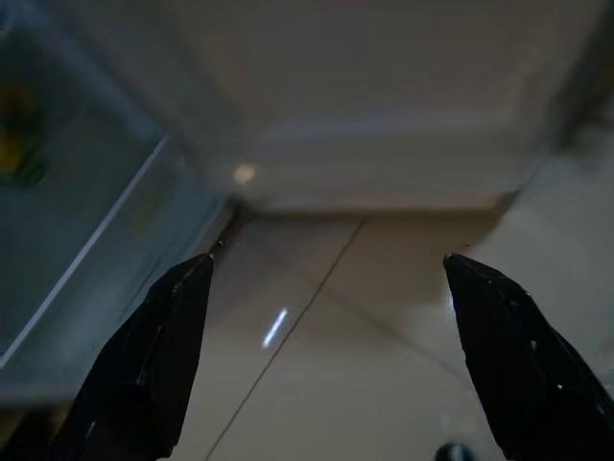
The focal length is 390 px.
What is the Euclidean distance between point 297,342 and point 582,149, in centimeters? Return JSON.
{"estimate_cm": 74.9}

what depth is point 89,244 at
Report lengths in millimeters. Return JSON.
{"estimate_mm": 587}

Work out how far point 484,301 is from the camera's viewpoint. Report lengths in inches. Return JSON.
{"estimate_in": 3.5}

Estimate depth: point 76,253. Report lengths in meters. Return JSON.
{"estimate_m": 0.678}

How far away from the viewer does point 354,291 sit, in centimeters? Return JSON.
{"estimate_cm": 81.5}

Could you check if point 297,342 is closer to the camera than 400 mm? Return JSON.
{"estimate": false}

